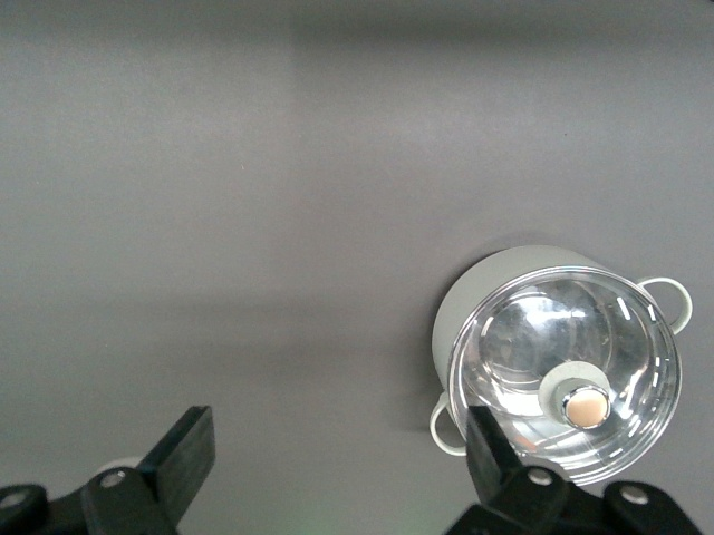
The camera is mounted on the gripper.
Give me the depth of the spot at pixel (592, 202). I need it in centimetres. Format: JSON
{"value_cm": 54.1}
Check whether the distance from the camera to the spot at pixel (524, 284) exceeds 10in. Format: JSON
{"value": true}
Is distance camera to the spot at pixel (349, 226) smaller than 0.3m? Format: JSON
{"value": false}
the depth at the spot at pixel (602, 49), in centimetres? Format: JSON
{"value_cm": 50.6}
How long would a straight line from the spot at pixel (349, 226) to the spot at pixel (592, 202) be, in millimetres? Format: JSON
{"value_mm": 309}
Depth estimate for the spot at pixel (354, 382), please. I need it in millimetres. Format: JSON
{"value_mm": 599}
